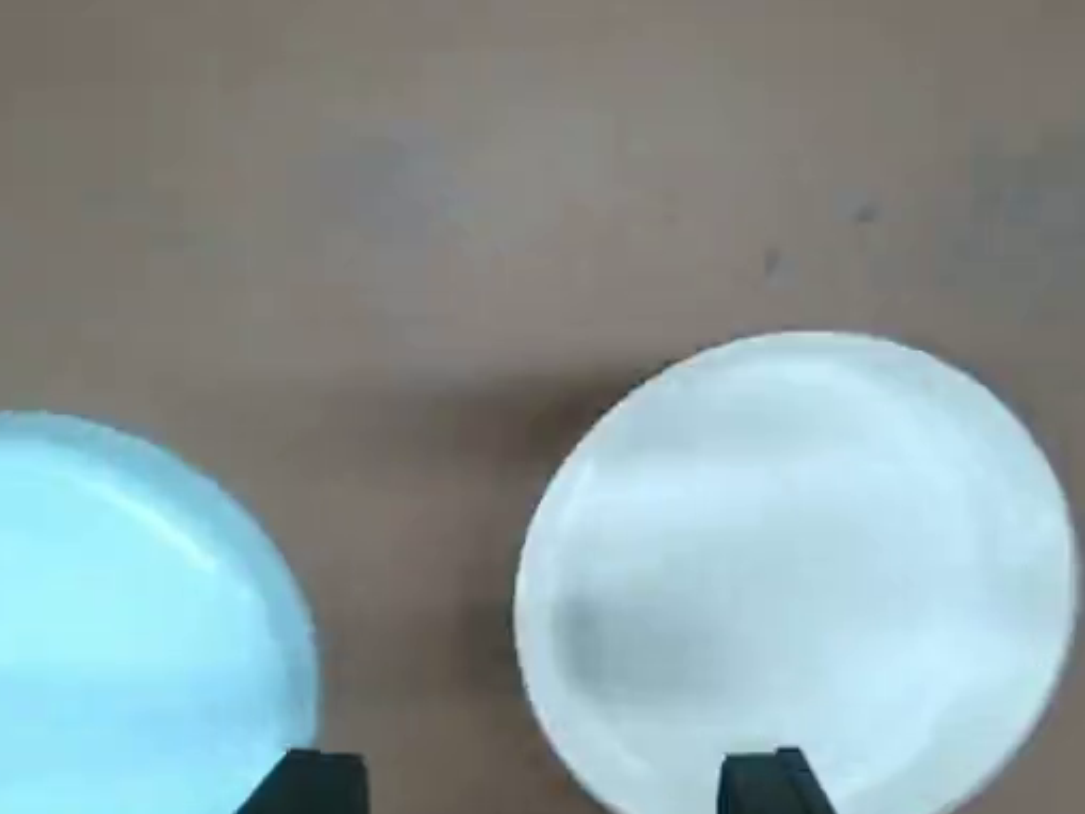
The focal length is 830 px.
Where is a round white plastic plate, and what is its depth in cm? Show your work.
Location: (804, 543)
Edges: (514, 600), (1074, 584)
Span in pixels = √((1074 − 514)² + (600 − 584)²) = 560 px
Real span ≈ 18.9 cm
Depth = focal length × real span ÷ span in pixels = 830 × 18.9 ÷ 560 = 28.0 cm
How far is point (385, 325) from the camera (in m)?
0.267
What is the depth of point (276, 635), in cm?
26.8
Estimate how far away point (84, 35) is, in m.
0.245
